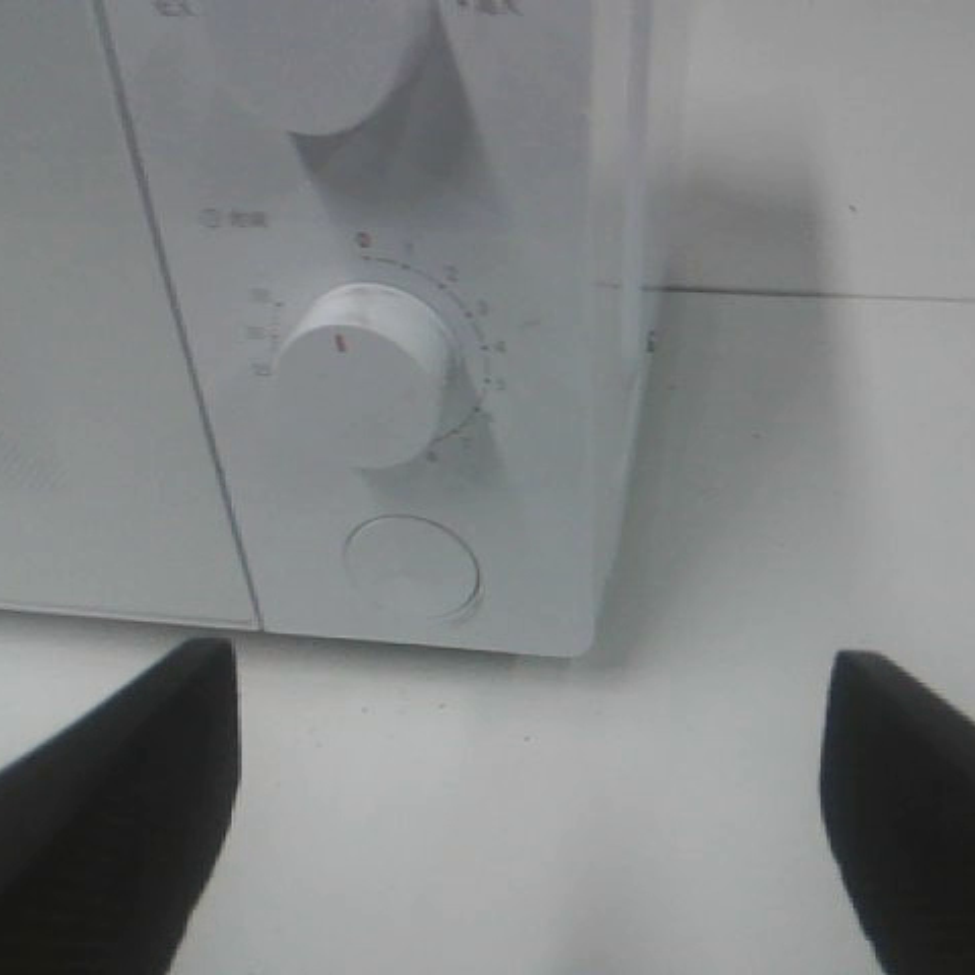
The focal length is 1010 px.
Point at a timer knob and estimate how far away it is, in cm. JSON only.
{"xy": [370, 364], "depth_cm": 20.5}
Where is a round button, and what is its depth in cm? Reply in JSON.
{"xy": [411, 567], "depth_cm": 26.0}
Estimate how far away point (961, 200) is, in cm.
49.8
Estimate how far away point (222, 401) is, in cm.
23.7
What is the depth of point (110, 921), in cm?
8.8
